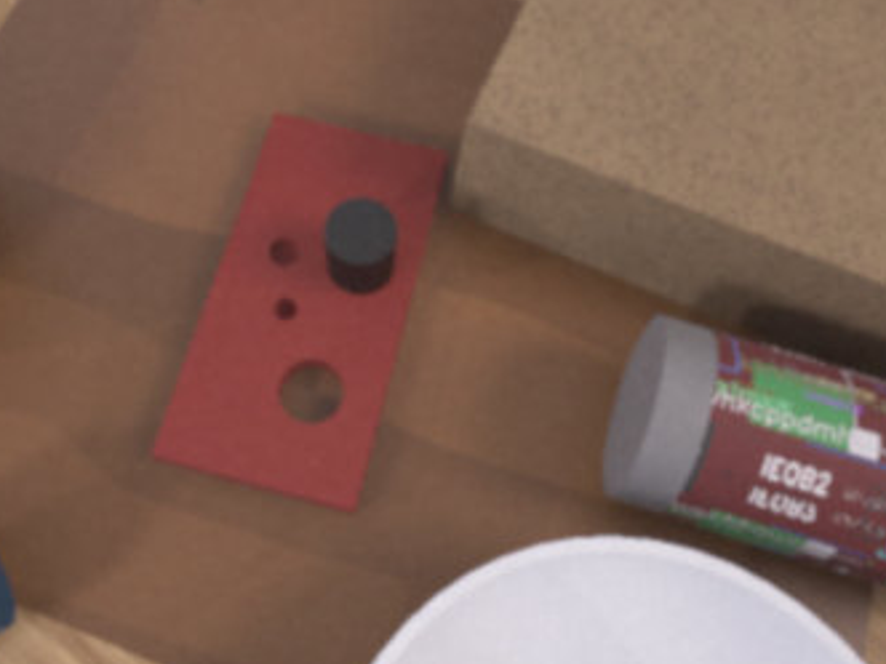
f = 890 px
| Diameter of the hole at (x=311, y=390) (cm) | 2.3 centimetres |
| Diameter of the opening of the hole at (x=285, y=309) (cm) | 0.9 centimetres |
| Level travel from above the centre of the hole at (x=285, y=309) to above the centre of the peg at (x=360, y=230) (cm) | 3.2 centimetres |
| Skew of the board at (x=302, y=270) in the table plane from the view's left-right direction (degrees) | 77 degrees |
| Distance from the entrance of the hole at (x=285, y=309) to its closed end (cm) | 0.7 centimetres |
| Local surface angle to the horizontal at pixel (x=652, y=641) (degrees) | 45 degrees |
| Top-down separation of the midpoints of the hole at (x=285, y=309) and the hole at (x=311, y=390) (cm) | 3.1 centimetres |
